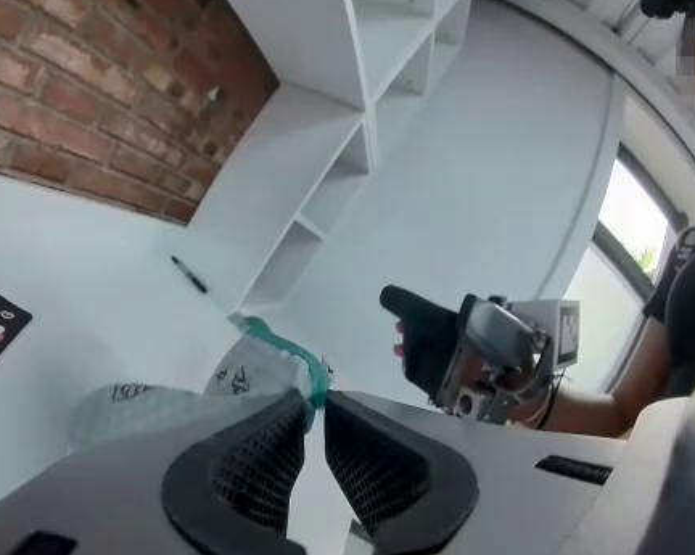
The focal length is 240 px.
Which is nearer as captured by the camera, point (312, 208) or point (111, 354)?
point (111, 354)

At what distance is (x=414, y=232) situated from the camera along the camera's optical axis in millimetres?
875

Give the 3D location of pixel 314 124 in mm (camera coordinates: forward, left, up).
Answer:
(458, 61, 322)

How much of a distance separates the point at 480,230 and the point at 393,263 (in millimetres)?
347

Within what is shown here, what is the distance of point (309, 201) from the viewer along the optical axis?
2.419ft

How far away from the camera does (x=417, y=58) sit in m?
0.56

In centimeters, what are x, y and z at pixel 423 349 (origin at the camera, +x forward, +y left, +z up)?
(24.4, -7.9, -7.3)

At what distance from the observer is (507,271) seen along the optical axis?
84.8 cm

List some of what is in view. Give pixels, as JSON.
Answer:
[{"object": "pouch", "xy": [245, 374]}]

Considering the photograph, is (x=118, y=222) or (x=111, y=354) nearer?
(x=111, y=354)

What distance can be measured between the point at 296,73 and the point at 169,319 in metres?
0.55

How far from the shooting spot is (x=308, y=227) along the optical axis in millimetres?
559

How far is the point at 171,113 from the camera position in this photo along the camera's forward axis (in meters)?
0.37

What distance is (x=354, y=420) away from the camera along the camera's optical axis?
82 millimetres

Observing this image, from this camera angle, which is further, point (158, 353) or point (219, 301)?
point (219, 301)

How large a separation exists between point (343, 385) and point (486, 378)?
0.44 metres

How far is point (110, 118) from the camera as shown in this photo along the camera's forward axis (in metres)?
0.26

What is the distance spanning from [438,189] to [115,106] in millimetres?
962
